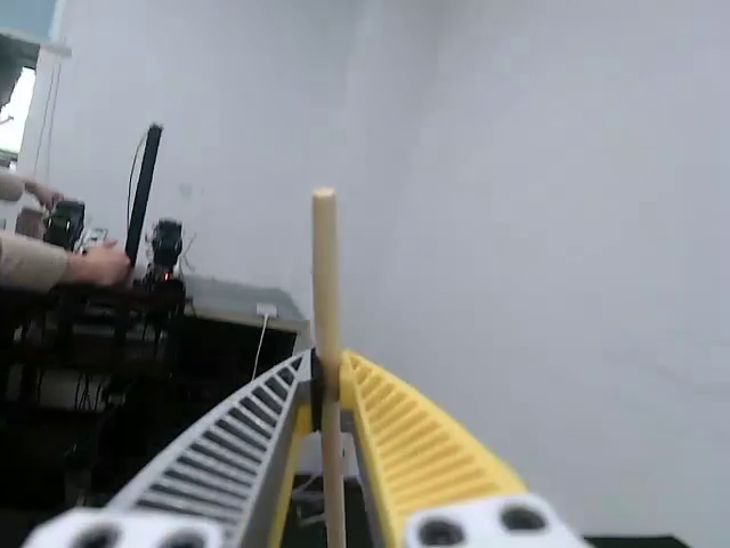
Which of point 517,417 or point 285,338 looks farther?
point 285,338

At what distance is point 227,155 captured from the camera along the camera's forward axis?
1.57 metres

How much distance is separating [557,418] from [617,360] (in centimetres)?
15.8

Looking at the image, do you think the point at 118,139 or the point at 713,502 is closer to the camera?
the point at 713,502

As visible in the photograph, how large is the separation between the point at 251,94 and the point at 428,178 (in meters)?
0.61

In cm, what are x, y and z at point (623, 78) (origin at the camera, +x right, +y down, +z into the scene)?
(45.4, -31.7, 87.3)

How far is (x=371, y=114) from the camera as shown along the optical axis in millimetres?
1560

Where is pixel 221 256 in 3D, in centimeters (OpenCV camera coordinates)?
(-40.0, -3.4, 158.7)

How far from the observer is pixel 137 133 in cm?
152.5

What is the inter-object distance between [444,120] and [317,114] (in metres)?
0.45

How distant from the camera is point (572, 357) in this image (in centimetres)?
88.3

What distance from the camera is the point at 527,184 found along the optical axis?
1.04 meters

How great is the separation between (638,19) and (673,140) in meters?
0.24

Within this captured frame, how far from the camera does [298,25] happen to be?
1589 mm

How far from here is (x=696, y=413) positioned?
68.6cm

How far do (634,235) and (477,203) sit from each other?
415mm

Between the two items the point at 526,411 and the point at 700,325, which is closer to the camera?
the point at 700,325

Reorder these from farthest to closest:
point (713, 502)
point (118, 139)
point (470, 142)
1. point (118, 139)
2. point (470, 142)
3. point (713, 502)

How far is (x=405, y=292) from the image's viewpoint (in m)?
1.42

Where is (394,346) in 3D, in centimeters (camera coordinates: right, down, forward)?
(11.5, 21.9, 143.7)

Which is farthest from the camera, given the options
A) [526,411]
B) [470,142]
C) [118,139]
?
[118,139]

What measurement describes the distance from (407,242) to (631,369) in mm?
741

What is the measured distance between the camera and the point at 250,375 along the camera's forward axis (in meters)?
1.29
